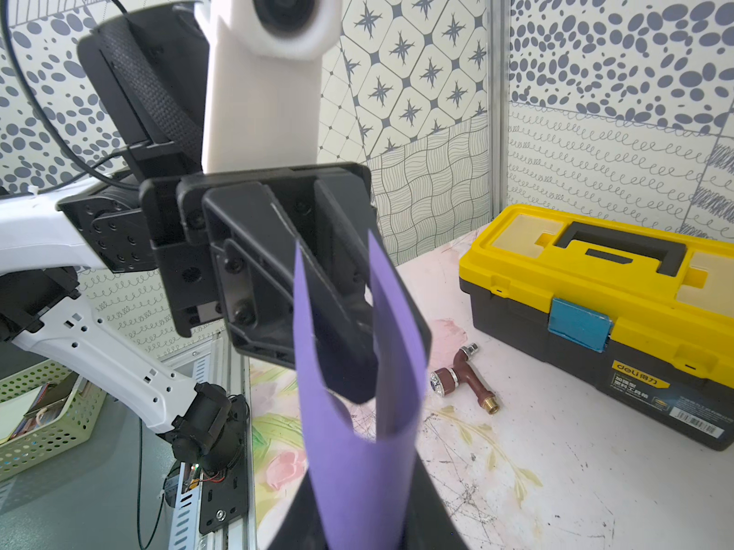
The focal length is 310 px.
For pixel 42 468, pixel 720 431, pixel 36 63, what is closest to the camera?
pixel 720 431

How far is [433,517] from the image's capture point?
0.208ft

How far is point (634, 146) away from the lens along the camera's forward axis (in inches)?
19.67

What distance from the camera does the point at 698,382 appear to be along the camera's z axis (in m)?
0.34

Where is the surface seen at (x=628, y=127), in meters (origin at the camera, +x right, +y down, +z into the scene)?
(0.420, -0.222, 0.498)

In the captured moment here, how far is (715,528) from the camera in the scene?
13.51 inches

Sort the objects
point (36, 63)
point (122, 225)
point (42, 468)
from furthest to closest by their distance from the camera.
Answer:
1. point (42, 468)
2. point (36, 63)
3. point (122, 225)

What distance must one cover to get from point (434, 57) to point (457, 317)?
1.648 ft

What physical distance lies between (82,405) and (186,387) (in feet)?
1.19

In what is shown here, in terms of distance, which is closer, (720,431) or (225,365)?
(720,431)

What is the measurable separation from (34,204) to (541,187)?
83.0cm

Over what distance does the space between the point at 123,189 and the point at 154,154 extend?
48 mm

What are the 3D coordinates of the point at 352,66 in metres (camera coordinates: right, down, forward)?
(-0.028, -0.375, 0.584)

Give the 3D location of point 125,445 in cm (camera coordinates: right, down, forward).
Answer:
(-46.5, 30.5, 58.9)

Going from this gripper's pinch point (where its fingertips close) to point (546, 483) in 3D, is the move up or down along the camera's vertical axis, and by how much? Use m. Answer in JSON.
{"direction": "down", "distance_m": 0.200}

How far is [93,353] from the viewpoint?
1.208 ft

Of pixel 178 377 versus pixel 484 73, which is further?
pixel 484 73

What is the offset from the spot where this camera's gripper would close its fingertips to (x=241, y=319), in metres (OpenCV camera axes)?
(-0.049, -0.032, 0.026)

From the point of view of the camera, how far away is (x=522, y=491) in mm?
404

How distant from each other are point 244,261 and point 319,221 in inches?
1.43

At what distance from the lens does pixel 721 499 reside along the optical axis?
35.8 centimetres

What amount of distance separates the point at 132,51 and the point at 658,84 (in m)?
0.62

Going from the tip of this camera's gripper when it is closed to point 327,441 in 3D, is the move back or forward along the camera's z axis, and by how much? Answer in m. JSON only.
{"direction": "back", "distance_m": 0.046}

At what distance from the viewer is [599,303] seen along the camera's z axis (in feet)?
1.24

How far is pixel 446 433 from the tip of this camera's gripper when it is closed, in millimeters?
435

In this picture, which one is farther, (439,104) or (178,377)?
(439,104)

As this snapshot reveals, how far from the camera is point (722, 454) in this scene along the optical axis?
0.39 meters
